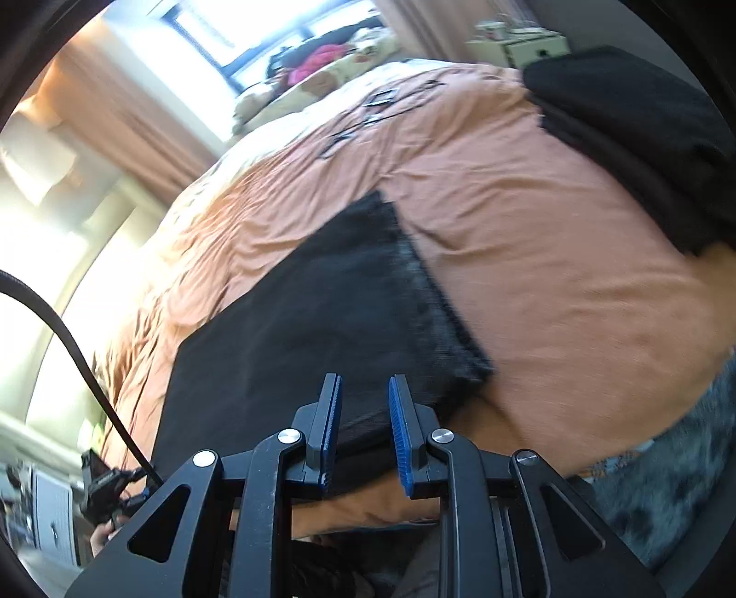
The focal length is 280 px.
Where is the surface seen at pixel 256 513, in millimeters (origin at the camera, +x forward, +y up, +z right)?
(47, -45, -23)

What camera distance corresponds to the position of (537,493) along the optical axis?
0.049 metres

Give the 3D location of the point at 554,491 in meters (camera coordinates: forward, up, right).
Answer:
(0.049, -0.047, 0.049)

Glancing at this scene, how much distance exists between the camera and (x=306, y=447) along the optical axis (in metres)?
0.073

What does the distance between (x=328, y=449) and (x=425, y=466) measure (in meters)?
0.027

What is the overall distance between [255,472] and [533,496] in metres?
0.069

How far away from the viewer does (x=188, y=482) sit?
0.052m

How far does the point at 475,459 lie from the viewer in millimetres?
63

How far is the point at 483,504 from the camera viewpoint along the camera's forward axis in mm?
50

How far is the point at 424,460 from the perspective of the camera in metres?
0.069

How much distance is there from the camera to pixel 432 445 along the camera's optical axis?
0.233ft

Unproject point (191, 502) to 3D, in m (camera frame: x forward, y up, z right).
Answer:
(0.047, -0.047, -0.041)

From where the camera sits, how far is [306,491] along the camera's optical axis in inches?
2.48

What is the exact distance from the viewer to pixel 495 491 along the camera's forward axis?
0.196 ft
